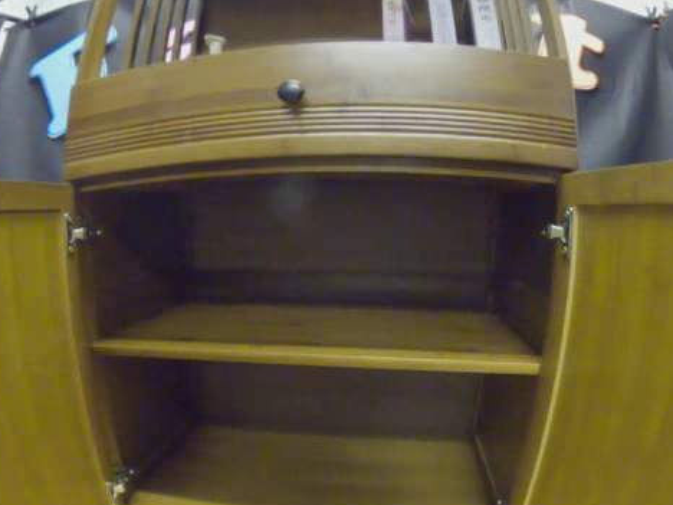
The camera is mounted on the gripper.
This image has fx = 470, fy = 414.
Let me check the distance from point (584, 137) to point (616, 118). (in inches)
Just about 5.4 in.
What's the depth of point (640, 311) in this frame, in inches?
Depth: 11.9 in.
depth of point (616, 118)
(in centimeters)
I'd estimate 99.2 cm.
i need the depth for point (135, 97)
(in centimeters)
Approximately 46.7 cm.
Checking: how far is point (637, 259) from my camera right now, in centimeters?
About 31.2 cm from the camera.
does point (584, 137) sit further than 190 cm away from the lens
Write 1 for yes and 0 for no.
0
